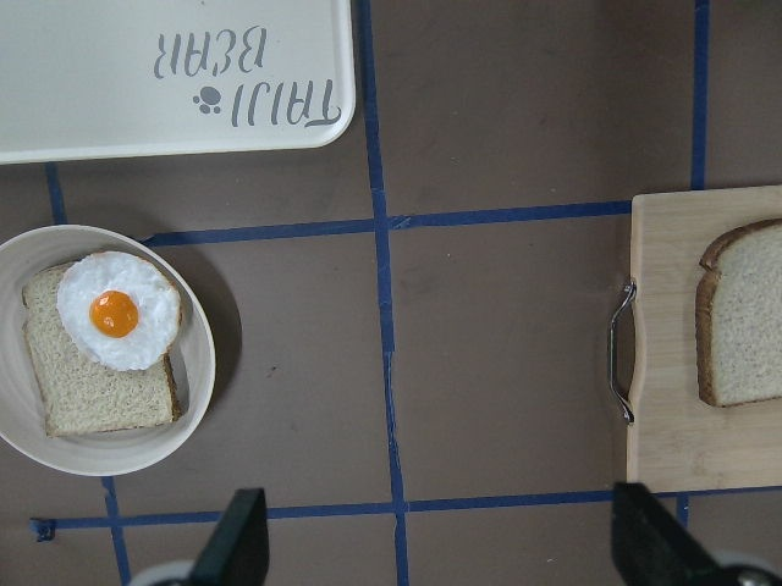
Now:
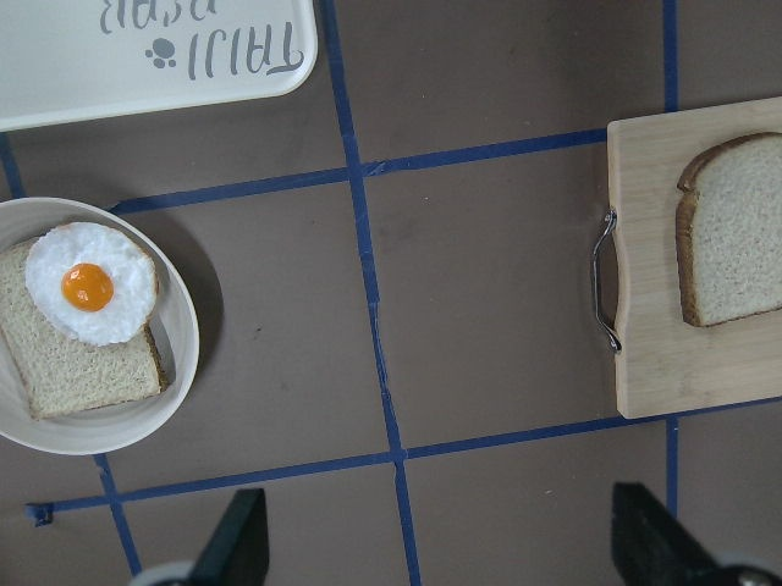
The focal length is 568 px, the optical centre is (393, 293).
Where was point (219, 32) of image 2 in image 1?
[263, 84]
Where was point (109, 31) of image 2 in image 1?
[161, 76]
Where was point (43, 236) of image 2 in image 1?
[78, 261]
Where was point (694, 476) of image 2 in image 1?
hidden
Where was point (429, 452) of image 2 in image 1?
[431, 507]
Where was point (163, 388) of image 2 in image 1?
[175, 418]
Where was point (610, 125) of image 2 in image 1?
[635, 198]
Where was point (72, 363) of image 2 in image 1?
[91, 385]
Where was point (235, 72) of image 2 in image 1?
[275, 122]
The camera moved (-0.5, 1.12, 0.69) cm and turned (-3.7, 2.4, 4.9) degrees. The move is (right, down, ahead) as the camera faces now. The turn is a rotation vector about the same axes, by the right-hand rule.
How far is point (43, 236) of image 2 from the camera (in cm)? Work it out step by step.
Match in image 1: (78, 261)
Lens distortion: small
With the camera's turn undone = (78, 261) rotated by (3.7, -2.4, -4.9) degrees = (41, 252)
Shift in y = 252 - 236 = 16 px
Pixels from centre = 252 - 293 = -41 px
Depth = (focal length × move down - pixels from centre × move ahead) / shift = (568 × 1.12 - (-41) × 0.69) / 16 = (636.16 - (-28.29)) / 16 = 664.45 / 16 = 41.5 cm
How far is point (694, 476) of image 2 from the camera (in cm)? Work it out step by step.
Match in image 1: hidden, so can't triangulate
Depth ≈ 50.2 cm
